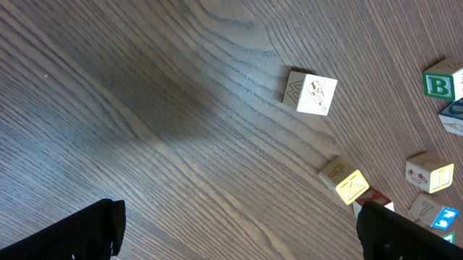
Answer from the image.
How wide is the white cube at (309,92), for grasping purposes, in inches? ~1.5 inches
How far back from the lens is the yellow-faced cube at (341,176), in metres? ~0.228 metres
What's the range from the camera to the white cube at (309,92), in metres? ~0.187 metres
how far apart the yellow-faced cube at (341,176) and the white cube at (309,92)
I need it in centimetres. ~9.7 centimetres
